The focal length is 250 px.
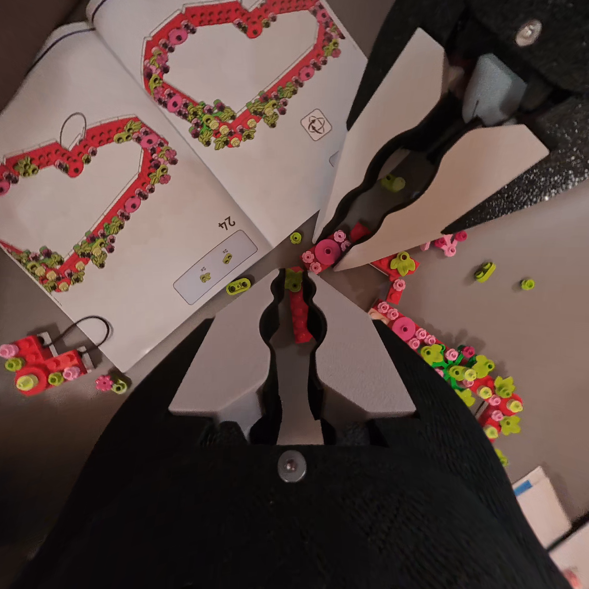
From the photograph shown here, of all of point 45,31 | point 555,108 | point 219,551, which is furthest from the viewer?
point 45,31

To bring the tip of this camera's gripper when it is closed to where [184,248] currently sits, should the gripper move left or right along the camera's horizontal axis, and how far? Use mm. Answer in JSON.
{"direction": "left", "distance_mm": 67}

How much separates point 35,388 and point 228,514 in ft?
0.545

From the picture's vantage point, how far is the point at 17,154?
14.4 centimetres

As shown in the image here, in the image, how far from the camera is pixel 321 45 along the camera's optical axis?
16.0 centimetres

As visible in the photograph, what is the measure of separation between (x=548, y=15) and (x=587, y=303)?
21.0 centimetres

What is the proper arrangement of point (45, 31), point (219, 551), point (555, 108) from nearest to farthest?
point (219, 551), point (555, 108), point (45, 31)

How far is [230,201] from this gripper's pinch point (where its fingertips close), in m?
0.061

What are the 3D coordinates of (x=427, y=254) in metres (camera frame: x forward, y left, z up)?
(0.175, -0.094, 0.028)

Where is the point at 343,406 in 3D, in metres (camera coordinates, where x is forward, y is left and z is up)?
(0.067, -0.013, -0.030)

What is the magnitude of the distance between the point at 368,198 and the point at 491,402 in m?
0.166

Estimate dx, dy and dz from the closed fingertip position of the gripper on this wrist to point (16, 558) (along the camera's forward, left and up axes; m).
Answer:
(0.001, 0.173, -0.178)

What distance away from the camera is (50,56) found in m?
0.141

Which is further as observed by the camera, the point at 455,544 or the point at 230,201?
the point at 230,201

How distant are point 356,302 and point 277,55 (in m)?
0.167

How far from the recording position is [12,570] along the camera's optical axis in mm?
154

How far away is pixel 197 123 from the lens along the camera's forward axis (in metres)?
0.153

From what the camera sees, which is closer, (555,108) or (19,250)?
(555,108)

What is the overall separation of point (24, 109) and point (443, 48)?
0.714ft

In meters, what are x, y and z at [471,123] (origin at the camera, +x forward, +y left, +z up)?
(0.095, -0.068, 0.066)

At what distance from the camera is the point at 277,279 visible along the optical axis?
4.89 inches

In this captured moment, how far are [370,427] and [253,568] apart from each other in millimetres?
36

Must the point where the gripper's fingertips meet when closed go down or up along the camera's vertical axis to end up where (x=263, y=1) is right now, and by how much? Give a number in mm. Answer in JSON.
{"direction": "up", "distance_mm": 168}

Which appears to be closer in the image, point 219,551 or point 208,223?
point 219,551

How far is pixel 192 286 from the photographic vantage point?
15.3 cm

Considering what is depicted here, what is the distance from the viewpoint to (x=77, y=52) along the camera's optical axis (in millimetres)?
143

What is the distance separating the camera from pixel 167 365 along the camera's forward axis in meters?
0.077
